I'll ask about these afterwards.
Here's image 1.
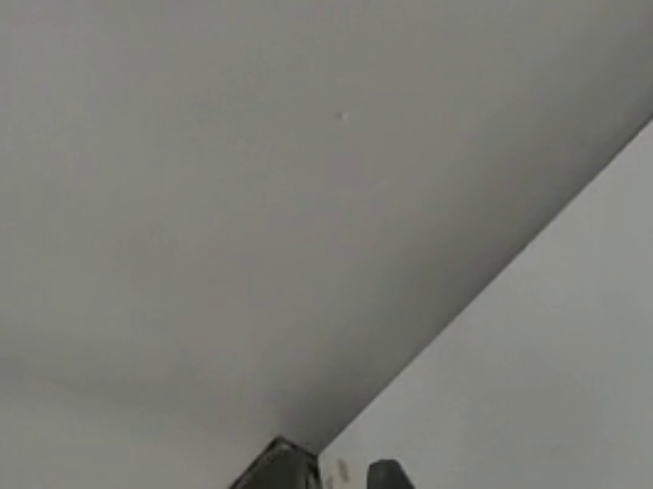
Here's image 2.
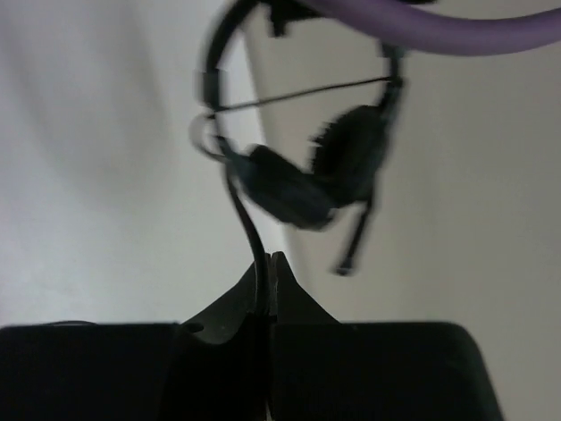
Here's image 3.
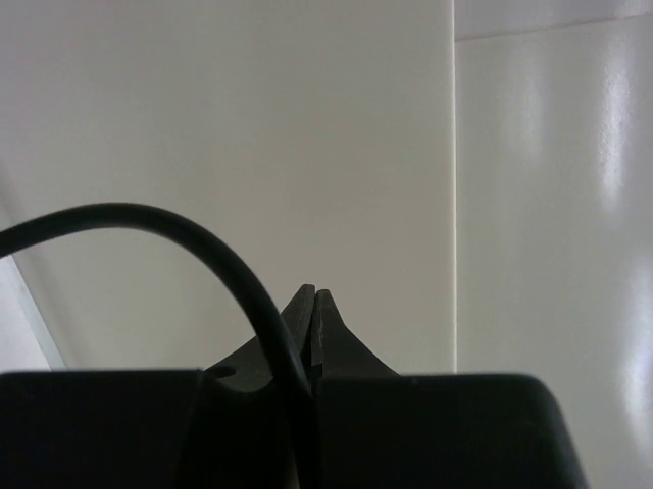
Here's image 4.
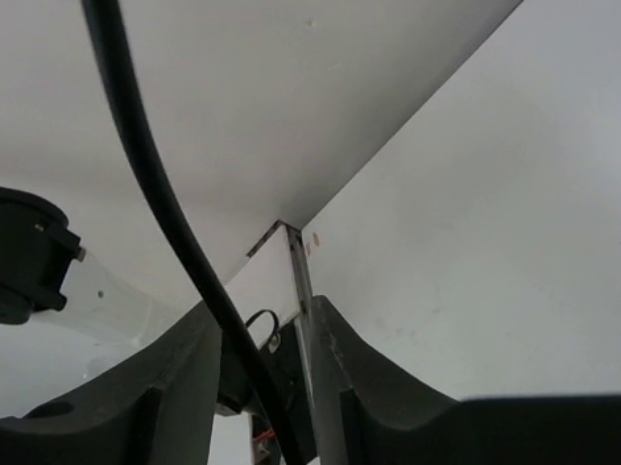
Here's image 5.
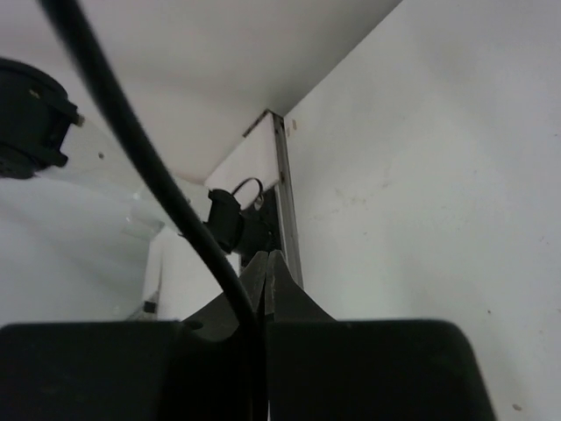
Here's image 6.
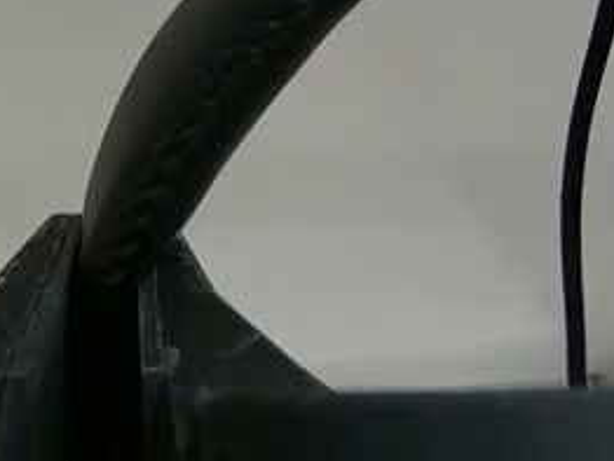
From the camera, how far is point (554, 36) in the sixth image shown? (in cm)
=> 58.1
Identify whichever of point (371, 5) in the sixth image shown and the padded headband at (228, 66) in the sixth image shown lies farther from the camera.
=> point (371, 5) in the sixth image shown
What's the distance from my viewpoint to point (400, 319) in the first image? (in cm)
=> 88.3
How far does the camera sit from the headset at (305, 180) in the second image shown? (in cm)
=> 28.3
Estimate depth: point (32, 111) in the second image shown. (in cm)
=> 38.6
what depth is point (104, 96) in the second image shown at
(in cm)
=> 44.3
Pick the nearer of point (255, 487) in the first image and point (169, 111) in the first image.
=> point (255, 487) in the first image
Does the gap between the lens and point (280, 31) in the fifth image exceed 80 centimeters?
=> No.
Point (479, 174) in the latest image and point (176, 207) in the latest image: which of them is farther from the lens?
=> point (479, 174) in the latest image
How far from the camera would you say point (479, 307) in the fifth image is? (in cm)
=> 29.3
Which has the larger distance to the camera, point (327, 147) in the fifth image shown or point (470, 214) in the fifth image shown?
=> point (327, 147) in the fifth image shown
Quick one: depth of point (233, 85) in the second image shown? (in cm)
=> 60.3
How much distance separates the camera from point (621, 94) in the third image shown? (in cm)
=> 35.7
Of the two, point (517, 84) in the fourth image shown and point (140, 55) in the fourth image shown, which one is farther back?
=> point (140, 55) in the fourth image shown
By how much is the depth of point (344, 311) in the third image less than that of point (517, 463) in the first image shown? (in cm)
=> 15.0
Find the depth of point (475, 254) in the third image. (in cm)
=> 43.4
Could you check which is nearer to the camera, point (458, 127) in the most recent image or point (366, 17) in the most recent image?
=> point (366, 17) in the most recent image
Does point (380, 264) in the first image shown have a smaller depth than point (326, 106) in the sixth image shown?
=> No.
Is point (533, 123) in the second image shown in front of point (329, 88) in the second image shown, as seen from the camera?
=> Yes.
